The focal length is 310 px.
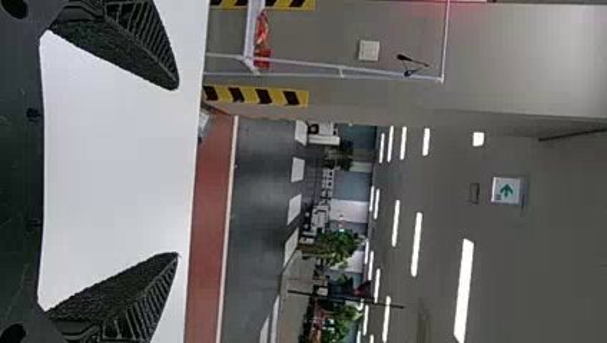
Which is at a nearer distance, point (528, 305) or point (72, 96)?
point (72, 96)

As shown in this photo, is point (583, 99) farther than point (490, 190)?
No

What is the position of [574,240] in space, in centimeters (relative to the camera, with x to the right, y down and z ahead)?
(189.2, 49.4, 214.2)

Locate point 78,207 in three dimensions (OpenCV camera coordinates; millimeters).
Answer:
(-224, 38, 305)

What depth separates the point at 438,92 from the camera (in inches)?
75.68

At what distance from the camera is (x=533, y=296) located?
2523mm

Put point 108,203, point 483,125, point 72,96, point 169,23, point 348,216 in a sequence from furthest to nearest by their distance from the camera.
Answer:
point 348,216 → point 483,125 → point 169,23 → point 108,203 → point 72,96

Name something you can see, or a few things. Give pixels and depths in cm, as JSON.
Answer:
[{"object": "green arrow sign", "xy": [506, 190], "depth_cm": 274.8}]

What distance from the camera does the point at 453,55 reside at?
1.913 m

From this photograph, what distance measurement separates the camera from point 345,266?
9.080 metres

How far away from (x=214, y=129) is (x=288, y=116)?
0.649m

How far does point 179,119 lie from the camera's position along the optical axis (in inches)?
18.60

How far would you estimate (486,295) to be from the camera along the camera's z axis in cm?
329.1

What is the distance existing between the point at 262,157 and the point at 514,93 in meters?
3.158

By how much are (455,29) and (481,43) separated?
0.179 m

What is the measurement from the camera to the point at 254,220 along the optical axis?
13.909ft

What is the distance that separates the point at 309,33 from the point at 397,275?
7.223 meters

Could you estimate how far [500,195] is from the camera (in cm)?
275.4
